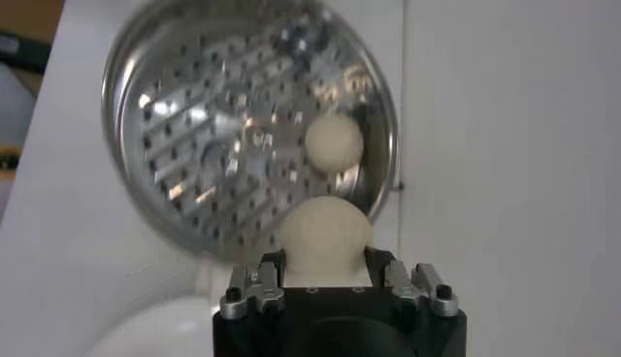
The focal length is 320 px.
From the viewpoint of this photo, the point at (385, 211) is 0.612 m away.
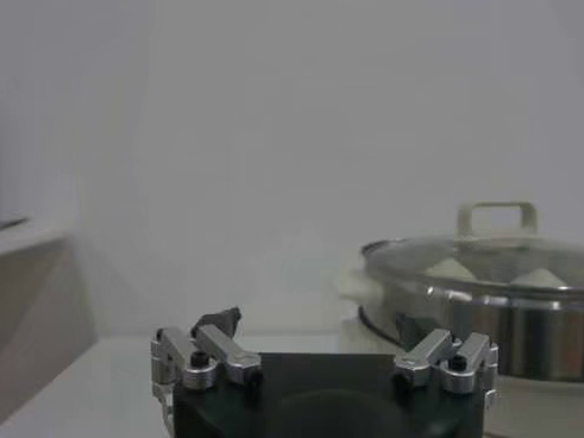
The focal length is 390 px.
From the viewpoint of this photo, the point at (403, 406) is 0.133 m away.
